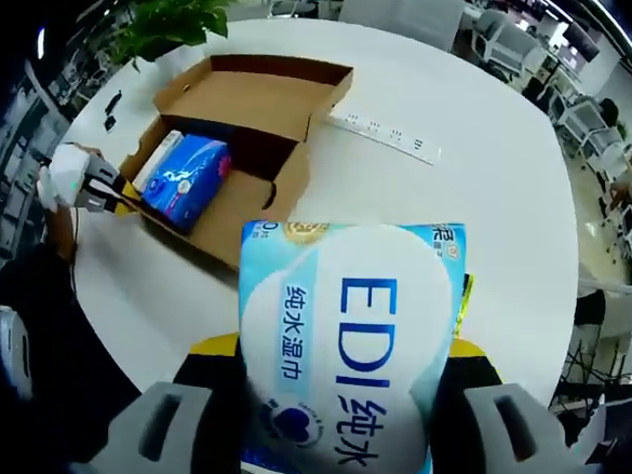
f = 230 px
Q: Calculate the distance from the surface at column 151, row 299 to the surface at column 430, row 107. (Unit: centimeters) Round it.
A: The distance is about 47 cm.
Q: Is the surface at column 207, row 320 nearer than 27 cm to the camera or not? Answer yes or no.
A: Yes.
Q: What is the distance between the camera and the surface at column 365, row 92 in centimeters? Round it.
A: 30 cm.
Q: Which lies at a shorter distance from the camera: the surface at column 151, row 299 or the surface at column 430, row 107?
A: I'd say the surface at column 151, row 299.
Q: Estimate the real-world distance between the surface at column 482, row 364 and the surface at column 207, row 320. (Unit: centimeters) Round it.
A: approx 22 cm
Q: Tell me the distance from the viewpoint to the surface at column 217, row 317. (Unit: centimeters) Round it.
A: 20 cm or so.
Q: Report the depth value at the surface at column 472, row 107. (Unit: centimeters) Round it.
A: The surface at column 472, row 107 sits about 29 cm away.
